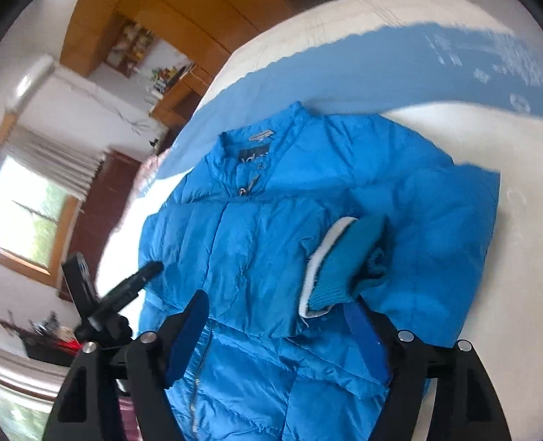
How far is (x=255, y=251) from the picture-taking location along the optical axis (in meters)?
0.204

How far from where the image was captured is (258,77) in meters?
0.475

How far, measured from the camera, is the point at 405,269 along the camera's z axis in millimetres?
126

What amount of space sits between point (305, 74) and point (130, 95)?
320.0 centimetres

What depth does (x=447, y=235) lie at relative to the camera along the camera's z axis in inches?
4.31

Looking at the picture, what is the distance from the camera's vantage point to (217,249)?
23.3 centimetres

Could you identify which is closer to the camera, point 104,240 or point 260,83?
point 260,83

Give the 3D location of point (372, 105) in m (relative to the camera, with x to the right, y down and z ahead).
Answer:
(0.126, -0.148, 0.233)

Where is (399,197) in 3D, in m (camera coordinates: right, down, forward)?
(0.100, -0.019, 0.153)

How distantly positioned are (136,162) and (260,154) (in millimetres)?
2663

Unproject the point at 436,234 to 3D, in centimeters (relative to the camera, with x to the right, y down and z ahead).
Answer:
(10.8, 0.8, 11.6)

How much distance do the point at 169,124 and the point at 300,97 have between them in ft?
9.940

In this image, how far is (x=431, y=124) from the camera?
17.4 centimetres

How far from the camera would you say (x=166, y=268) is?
0.923 ft

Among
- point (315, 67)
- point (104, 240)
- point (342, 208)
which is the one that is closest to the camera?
point (342, 208)

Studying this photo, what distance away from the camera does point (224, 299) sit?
0.205 meters

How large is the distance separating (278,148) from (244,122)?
171 millimetres

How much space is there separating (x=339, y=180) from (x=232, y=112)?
1.207ft

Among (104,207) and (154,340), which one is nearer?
(154,340)

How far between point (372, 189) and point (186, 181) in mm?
342

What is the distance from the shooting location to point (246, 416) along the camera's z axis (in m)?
0.151

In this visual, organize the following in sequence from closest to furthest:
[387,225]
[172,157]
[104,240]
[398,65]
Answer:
[387,225] → [398,65] → [172,157] → [104,240]
